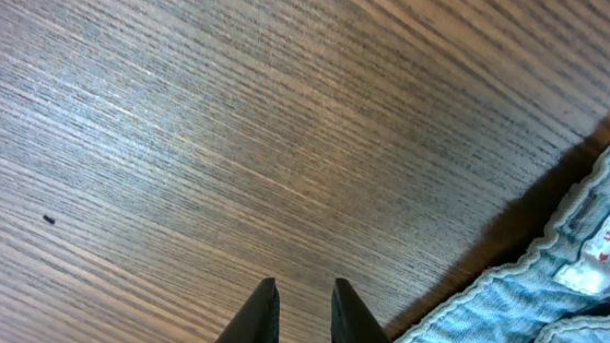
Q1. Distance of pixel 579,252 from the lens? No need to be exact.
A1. 11 centimeters.

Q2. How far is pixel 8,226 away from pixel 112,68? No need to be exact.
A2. 8 centimeters.

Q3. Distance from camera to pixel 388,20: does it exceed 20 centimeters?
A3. No.

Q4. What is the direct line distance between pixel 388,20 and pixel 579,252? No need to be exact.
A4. 10 centimeters.

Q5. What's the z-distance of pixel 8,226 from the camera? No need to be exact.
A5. 13 centimeters.

